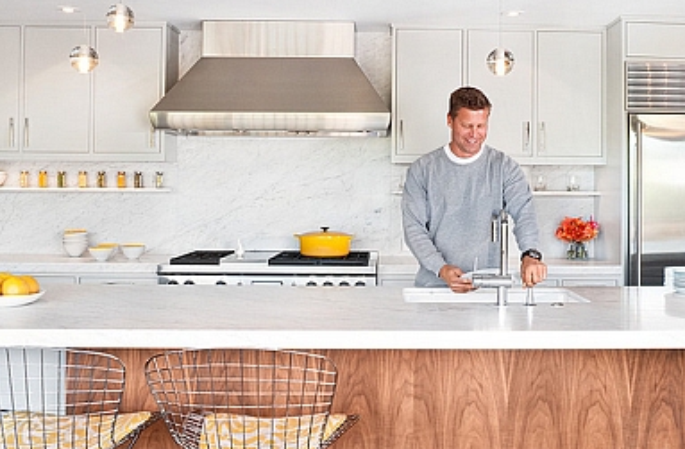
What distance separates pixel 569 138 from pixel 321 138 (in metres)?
1.47

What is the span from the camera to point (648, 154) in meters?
5.12

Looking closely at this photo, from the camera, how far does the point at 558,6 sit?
4993mm

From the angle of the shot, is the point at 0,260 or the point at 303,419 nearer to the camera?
the point at 303,419

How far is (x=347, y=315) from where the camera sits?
280cm

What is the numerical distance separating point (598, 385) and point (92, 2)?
137 inches

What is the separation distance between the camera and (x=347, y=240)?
5.37 meters

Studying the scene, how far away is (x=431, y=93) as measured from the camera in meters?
5.44

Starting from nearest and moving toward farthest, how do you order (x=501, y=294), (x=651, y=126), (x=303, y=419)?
(x=303, y=419)
(x=501, y=294)
(x=651, y=126)

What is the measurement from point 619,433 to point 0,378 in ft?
11.4

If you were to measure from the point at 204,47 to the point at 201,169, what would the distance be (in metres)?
0.77

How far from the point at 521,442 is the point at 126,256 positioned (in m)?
3.29

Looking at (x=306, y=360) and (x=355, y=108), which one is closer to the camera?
(x=306, y=360)

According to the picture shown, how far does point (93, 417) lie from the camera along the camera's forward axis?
2.71 metres

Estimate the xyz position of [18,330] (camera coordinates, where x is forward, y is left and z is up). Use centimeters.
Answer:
(252, 84, -28)

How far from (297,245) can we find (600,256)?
1.82 m

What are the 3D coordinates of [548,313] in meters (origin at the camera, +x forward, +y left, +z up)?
(2.85, -0.62, -0.27)

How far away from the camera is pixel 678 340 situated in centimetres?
246

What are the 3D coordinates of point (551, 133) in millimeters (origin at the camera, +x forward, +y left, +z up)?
(5436, -1196, 521)

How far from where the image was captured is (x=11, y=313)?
9.19 feet

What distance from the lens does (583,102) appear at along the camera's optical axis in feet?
17.8

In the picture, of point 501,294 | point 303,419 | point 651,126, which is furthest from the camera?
point 651,126
